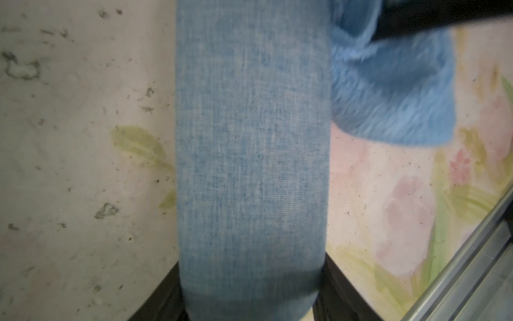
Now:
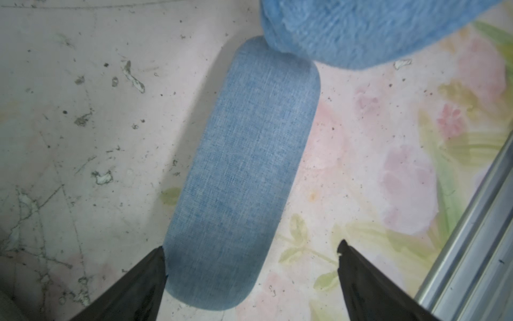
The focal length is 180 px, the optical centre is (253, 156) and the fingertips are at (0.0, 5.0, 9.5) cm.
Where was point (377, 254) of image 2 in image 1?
[359, 289]
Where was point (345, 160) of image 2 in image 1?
[358, 171]
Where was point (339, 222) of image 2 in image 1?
[332, 241]
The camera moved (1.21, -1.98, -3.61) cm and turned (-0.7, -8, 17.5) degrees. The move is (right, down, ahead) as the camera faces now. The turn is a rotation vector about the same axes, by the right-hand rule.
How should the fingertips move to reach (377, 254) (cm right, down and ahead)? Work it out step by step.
In image 1: (359, 289)
Lens distortion: small
Corrected for the turn = (359, 289) rotated by (0.7, 8, -17.5) degrees = (435, 255)
Shift in x = 435 - 377 = 58 px
Pixels from centre = 435 - 253 = 182 px
Depth = (focal length × move right - pixels from centre × move ahead) / shift = (180 × 1.21 - 182 × (-3.61)) / 58 = (217.8 - (-657.02)) / 58 = 874.82 / 58 = 15.1 cm
Right of the camera ≈ 10.4 cm
Down from the camera ≈ 7.7 cm
From the fingertips = (right, down, depth) - fingertips = (10.4, 7.7, 15.1) - (0.0, 5.0, 9.5) = (10.4, 2.7, 5.6) cm
Between the fingers? no
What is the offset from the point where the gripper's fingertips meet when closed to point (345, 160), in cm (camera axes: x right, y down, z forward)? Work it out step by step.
In image 1: (358, 171)
Lens distortion: small
Corrected for the turn = (358, 171) rotated by (0.7, 8, -17.5) degrees = (394, 131)
Shift in x = 394 - 345 = 49 px
Pixels from centre = 394 - 253 = 141 px
Depth = (focal length × move right - pixels from centre × move ahead) / shift = (180 × 1.21 - 141 × (-3.61)) / 49 = (217.8 - (-509.01)) / 49 = 726.81 / 49 = 14.8 cm
Right of the camera = (x - centre x) × depth / focal length = (345 - 253) × 14.8 / 180 = 7.6 cm
Down from the camera = (y - centre y) × depth / focal length = (160 - 156) × 14.8 / 180 = 0.3 cm
From the fingertips = (right, down, depth) - fingertips = (7.6, 0.3, 14.8) - (0.0, 5.0, 9.5) = (7.6, -4.7, 5.3) cm
Between the fingers? no
